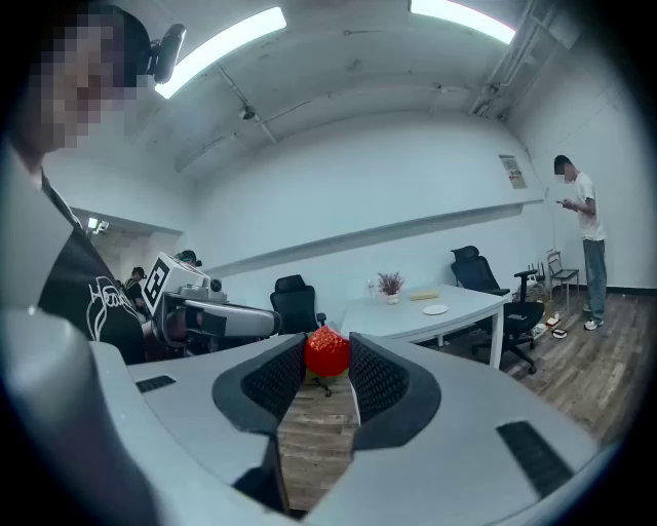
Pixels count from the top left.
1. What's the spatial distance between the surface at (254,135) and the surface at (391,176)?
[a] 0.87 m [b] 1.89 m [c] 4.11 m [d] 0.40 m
[b] 1.89 m
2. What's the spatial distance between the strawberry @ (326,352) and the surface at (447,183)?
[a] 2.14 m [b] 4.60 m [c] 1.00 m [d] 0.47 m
[a] 2.14 m
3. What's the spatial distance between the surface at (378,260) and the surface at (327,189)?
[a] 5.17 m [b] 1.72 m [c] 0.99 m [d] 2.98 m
[c] 0.99 m
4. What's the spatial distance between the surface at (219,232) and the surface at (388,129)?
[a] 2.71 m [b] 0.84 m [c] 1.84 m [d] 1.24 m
[a] 2.71 m
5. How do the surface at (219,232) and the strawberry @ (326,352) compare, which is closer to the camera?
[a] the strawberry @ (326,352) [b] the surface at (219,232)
[a] the strawberry @ (326,352)
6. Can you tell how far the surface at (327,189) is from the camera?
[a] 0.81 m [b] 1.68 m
[b] 1.68 m
